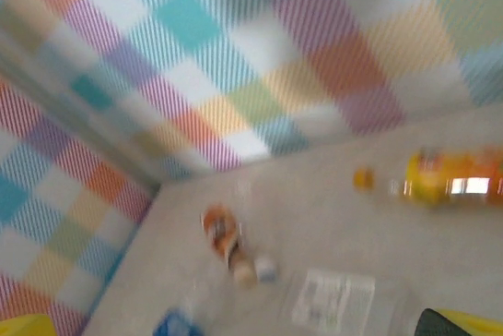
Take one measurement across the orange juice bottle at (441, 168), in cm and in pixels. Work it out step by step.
Physical size ≈ 6.0 cm
Endpoints: (441, 150), (441, 204)
Size in pixels = 204 − 150 = 54 px
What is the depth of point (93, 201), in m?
0.92
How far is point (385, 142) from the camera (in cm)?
55.0
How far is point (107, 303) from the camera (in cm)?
80.6
